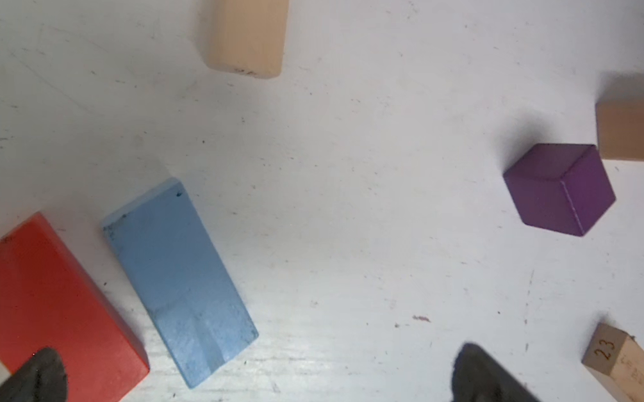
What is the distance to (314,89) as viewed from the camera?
0.174 meters

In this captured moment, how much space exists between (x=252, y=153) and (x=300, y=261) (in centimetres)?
4.6

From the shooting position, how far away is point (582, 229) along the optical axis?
0.704 feet

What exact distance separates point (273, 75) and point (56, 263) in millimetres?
92

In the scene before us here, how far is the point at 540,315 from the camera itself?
9.99 inches

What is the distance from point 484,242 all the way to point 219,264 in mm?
138

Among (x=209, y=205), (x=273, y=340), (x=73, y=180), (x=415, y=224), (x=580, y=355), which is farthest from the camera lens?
(x=580, y=355)

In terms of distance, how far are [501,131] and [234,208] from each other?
5.54 inches

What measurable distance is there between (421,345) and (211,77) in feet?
0.482

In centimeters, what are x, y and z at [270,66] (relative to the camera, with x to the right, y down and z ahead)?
(-1.9, -4.5, 14.9)

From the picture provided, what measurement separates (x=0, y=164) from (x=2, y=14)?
0.045 meters

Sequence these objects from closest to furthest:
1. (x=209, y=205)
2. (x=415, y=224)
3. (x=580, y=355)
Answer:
(x=209, y=205) < (x=415, y=224) < (x=580, y=355)

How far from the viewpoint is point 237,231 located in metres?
0.166

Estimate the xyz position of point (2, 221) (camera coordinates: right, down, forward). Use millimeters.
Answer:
(-102, 7, 128)

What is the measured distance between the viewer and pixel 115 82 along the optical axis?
13.7 cm

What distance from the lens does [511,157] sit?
0.232 meters

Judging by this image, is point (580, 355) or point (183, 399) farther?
point (580, 355)

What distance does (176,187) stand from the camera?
0.139m

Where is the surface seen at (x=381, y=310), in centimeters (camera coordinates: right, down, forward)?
(2.4, 4.3, 20.4)

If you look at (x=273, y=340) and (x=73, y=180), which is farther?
(x=273, y=340)

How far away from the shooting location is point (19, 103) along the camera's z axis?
0.407 feet

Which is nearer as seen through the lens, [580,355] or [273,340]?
[273,340]

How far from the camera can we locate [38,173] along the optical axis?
0.130 m
